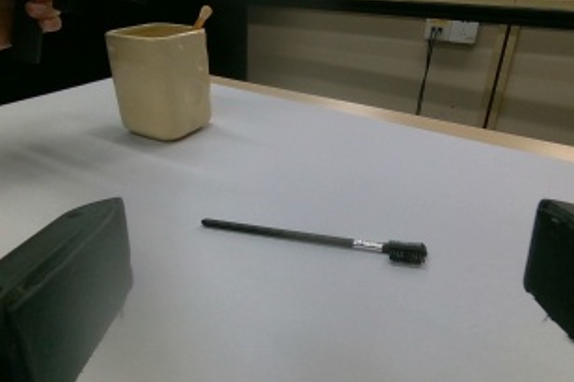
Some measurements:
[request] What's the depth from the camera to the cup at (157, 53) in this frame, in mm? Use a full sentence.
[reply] The distance between the lens and the cup at (157, 53) is 390 mm.
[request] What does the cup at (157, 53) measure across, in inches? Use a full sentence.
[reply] The physical width of the cup at (157, 53) comes out to 3.8 in.
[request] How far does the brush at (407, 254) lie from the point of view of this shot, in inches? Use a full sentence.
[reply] The distance between the lens and the brush at (407, 254) is 10.7 in.
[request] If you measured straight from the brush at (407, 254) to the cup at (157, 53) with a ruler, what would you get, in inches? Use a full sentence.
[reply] The distance separating the brush at (407, 254) and the cup at (157, 53) is roughly 11.6 in.
